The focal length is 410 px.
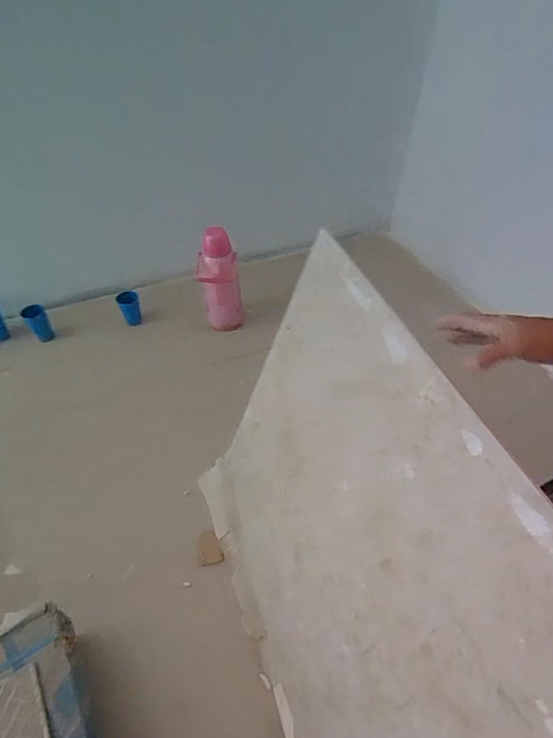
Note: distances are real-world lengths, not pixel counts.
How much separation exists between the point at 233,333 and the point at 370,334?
109.2 centimetres

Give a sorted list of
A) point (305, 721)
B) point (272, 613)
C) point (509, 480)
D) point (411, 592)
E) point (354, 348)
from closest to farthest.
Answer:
point (509, 480) < point (411, 592) < point (354, 348) < point (305, 721) < point (272, 613)

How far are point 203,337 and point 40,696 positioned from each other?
1.178m

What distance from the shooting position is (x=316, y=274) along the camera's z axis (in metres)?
0.718

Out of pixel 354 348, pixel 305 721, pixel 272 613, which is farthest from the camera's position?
pixel 272 613

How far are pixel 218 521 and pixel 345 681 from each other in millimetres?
530

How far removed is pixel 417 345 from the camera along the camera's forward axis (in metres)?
0.517

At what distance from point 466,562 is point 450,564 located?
24mm

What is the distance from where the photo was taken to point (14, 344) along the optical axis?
1.668 meters

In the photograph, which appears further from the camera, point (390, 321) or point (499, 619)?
point (390, 321)

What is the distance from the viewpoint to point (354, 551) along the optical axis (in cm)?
63.1

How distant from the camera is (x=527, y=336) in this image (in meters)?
0.420

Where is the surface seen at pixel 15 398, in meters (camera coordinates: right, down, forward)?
(-0.935, 0.107, 1.487)

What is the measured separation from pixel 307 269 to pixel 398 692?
65.1 cm

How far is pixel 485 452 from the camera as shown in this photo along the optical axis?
436mm

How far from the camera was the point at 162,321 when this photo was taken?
68.05 inches

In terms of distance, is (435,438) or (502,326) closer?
(502,326)

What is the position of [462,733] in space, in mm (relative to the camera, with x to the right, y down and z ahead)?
(214, 420, 478)

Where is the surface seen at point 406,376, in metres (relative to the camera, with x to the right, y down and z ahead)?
(0.168, 0.010, 0.536)

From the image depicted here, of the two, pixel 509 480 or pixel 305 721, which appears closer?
pixel 509 480

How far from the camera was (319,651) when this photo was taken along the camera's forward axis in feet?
2.434

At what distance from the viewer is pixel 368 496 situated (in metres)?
0.602

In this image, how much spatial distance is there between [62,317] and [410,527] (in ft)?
5.387
